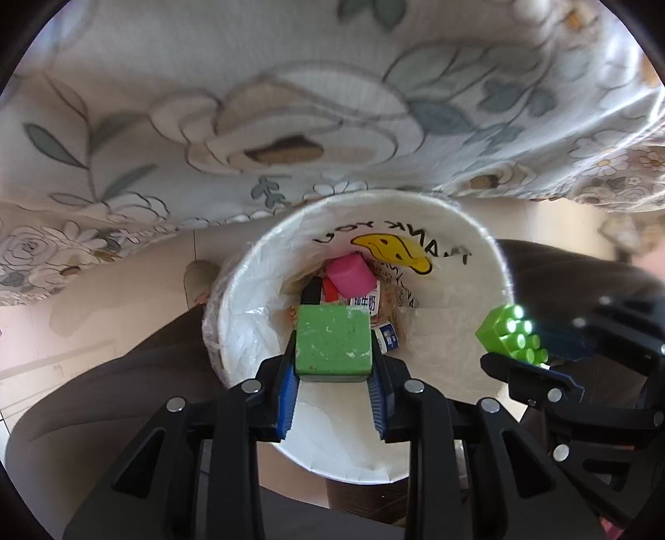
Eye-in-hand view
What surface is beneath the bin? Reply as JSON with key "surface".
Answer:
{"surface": "light tiled floor"}
how much farther is the white bin at x=436, y=353 compared to pixel x=530, y=360
Give it in inches.
Answer:
7.0 inches
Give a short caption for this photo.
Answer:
Gripper holding a block above a bin
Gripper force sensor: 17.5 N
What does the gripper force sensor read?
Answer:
17.5 N
How much distance lies between the spot at x=350, y=274 and the white bin at x=436, y=353, point to point in inches?
Answer:
6.9 inches
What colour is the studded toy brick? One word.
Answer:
Green
How far away does the green cube at x=332, y=340 sit from the point where this was shot in inches?
Answer:
3.7 inches
